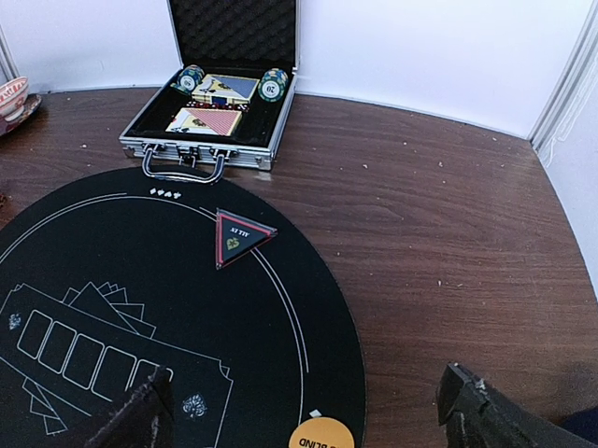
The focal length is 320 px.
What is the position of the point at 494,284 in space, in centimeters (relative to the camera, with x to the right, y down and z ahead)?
(20.5, 6.7, 29.3)

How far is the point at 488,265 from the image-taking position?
0.306 metres

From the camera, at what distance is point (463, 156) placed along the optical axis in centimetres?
42.1

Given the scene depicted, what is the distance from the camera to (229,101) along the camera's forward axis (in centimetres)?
42.8

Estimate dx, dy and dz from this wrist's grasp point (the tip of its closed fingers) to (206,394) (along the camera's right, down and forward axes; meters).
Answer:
(-0.077, 0.081, 0.124)

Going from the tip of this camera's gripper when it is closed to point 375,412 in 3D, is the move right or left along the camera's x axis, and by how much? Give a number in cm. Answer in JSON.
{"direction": "right", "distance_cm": 5.5}

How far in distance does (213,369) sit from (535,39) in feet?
2.044

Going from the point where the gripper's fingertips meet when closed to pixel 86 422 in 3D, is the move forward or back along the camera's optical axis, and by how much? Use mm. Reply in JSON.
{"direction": "back", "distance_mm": 38}

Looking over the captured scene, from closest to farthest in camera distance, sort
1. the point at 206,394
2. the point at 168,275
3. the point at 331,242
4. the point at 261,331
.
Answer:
the point at 206,394 → the point at 261,331 → the point at 168,275 → the point at 331,242

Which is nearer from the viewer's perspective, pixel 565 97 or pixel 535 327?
pixel 535 327

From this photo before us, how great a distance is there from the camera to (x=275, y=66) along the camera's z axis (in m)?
0.471

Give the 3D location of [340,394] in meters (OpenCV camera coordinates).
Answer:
(0.029, 0.136, 0.223)

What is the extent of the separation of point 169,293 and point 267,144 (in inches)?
7.83

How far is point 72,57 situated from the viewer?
18.71 inches

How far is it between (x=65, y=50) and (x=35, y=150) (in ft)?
0.826

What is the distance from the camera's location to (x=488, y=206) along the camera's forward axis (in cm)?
36.2

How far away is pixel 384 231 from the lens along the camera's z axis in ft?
1.074

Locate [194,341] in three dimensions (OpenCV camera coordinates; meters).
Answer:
(-0.091, 0.100, 0.242)

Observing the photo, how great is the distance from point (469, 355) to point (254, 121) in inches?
14.71

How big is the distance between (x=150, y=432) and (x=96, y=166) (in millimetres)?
400

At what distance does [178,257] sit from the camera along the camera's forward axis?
0.954 ft

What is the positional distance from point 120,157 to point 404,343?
409mm

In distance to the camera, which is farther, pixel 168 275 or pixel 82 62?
pixel 82 62

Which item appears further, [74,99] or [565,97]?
[74,99]

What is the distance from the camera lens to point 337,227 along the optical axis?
32.7cm

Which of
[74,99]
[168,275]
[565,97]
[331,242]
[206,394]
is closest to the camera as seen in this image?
[206,394]

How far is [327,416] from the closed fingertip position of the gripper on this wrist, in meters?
0.154
